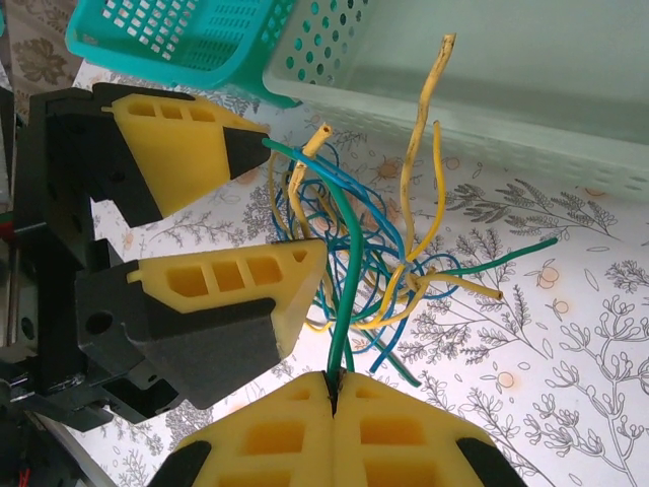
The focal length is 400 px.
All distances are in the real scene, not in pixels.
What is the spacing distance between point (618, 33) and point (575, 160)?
4.56 inches

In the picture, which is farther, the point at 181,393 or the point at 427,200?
the point at 427,200

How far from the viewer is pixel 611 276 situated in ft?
0.740

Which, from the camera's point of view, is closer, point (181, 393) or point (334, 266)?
point (181, 393)

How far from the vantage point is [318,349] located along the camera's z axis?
0.301 meters

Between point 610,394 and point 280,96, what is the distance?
1.005 ft

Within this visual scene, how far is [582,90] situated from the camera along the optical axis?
25.2cm

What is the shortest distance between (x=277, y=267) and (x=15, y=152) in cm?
9.4

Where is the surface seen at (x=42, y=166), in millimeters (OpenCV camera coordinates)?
(-88, -23, 120)

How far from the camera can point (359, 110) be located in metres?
0.234

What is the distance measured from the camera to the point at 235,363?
121 millimetres

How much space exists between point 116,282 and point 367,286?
0.209 m

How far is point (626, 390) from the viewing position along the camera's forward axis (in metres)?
0.212

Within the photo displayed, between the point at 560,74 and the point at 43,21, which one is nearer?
the point at 560,74

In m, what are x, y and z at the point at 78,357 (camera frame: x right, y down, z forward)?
(-0.070, 0.032, 0.110)

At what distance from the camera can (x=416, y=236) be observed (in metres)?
0.285

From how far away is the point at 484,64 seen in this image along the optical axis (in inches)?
11.32

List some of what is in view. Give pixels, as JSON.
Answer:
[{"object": "green cable", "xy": [352, 264]}]
